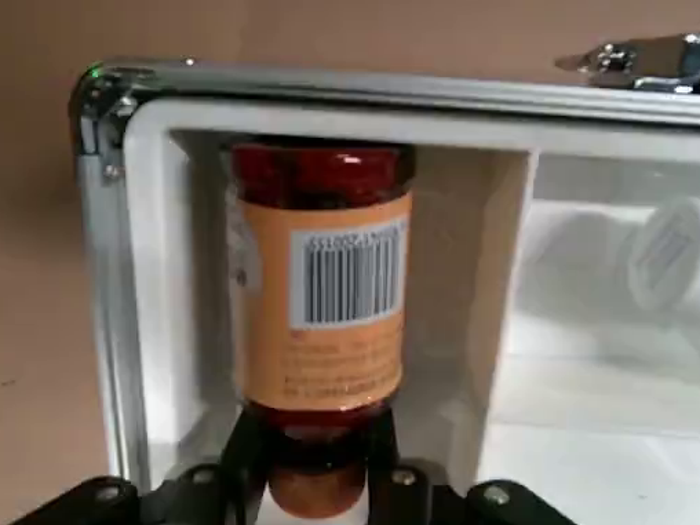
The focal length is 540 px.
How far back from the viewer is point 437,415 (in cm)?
16.0

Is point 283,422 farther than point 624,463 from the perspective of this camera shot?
No

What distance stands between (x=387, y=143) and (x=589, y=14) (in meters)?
0.143

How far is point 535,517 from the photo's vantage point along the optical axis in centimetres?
9.5

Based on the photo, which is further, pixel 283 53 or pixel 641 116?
pixel 283 53

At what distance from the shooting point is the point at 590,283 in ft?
0.496

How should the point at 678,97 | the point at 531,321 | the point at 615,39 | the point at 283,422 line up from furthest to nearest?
the point at 615,39 → the point at 531,321 → the point at 283,422 → the point at 678,97

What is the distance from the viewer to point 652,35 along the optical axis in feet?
0.669

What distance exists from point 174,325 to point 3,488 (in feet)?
0.825

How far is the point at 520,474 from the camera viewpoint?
0.174 meters

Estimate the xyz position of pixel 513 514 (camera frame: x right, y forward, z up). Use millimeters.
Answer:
(29, 95, -45)

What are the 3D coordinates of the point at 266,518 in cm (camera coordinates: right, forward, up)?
(-2.5, 16.1, -7.7)

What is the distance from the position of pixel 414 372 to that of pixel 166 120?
0.097m

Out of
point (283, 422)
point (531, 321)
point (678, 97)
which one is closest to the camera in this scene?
point (678, 97)

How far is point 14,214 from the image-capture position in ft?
0.794

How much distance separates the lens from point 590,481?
0.572 feet

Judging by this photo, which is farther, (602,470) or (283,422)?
(602,470)

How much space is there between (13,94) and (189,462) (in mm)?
179

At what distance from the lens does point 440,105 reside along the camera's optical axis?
10.6 centimetres

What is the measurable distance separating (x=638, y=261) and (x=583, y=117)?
4.8 centimetres

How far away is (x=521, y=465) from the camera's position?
0.173m

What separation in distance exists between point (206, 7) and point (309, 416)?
16.8 cm

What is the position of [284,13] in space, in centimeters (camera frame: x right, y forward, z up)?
(-2.6, 20.9, 9.8)
